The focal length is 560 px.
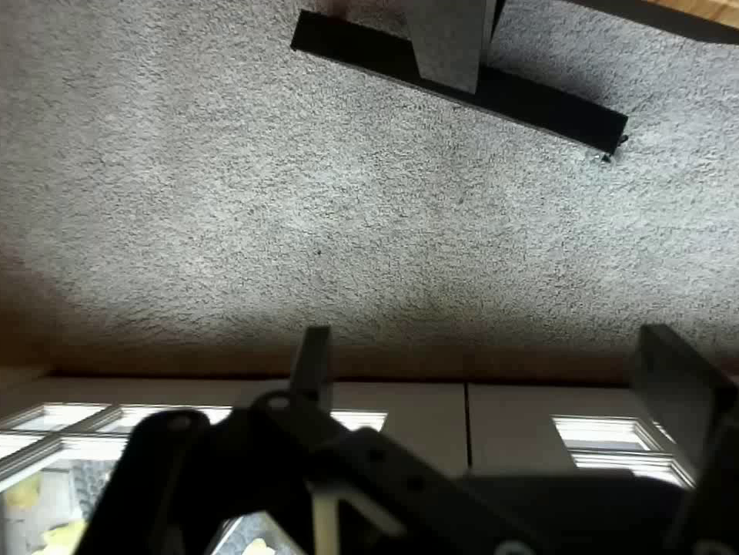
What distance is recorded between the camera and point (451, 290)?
1.121 metres

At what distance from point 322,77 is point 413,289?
17.91 inches

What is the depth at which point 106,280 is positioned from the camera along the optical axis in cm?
124.1

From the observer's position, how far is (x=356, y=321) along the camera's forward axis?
3.808ft

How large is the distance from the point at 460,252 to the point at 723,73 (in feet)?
1.846

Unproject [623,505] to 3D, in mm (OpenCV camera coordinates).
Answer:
(40, 36, 89)

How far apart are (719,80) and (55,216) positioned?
1.349 meters

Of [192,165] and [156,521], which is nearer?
[156,521]

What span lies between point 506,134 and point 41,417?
0.996m

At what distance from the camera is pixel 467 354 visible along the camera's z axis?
1.130 m

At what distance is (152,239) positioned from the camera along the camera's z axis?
1214mm

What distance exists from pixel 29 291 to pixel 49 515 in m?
0.564

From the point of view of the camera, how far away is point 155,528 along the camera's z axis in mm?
83

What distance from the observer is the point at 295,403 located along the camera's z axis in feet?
0.383

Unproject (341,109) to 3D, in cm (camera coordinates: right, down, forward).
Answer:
(-5.5, -33.1, 111.8)

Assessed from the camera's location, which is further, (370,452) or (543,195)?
(543,195)

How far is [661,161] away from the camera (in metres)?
1.032

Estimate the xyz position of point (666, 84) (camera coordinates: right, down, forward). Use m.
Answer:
(0.538, -0.350, 1.017)

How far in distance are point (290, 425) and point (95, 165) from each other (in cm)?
127.1

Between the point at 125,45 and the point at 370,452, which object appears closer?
the point at 370,452

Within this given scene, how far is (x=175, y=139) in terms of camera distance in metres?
1.181
